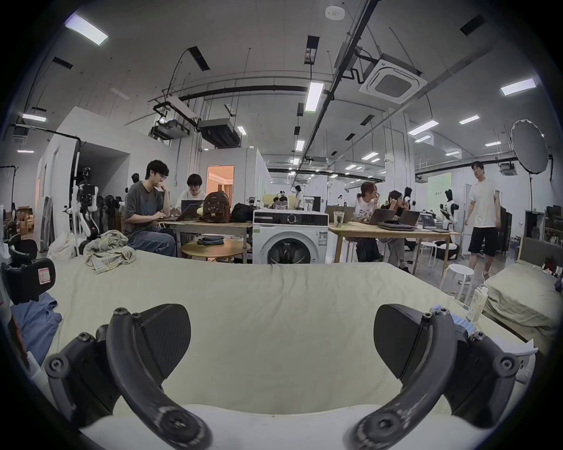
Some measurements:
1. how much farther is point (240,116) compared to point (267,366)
5.78 m
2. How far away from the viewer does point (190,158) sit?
5.19 m
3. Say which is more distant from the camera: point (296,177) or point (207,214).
point (296,177)
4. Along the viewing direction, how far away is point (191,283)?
0.58 m
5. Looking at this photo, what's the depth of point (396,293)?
0.53 m
